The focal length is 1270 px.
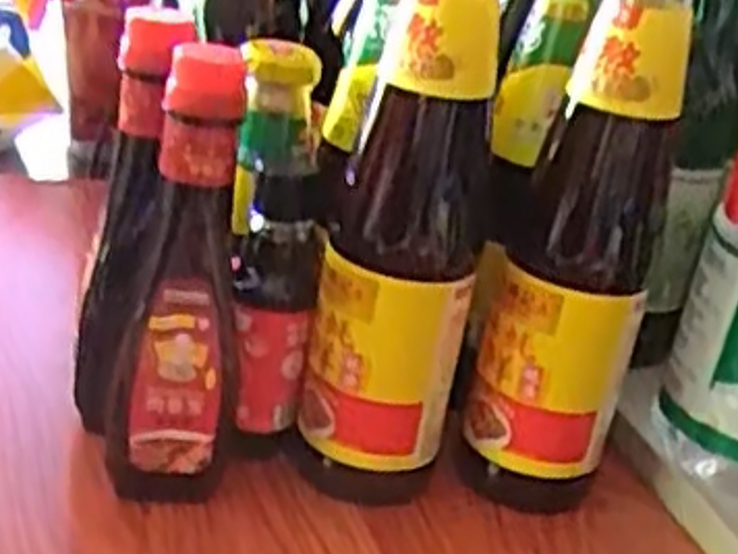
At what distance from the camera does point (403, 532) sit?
59.6cm

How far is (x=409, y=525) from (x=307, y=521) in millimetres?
52

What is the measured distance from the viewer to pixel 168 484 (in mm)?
574

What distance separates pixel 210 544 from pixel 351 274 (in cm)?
13.6

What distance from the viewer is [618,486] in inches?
26.24

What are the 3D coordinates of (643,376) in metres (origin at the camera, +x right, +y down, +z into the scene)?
(0.165, 0.061, 0.781)

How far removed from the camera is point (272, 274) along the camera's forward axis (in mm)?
615

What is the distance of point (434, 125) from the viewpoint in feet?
1.913

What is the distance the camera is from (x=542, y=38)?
708mm

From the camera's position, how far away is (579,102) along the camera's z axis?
60.4cm

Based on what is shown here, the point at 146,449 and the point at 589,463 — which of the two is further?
the point at 589,463

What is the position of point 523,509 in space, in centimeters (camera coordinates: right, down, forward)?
(7.7, 11.6, 63.5)

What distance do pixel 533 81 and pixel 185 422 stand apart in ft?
0.955

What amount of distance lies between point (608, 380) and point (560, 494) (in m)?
0.064

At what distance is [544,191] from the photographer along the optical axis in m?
0.636

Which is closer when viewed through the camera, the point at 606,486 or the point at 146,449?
the point at 146,449

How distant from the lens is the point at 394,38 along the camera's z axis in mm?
603

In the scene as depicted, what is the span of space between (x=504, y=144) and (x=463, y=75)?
15.1 centimetres

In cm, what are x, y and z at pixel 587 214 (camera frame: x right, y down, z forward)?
(10.2, -2.8, 61.3)

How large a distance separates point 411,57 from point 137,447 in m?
0.210
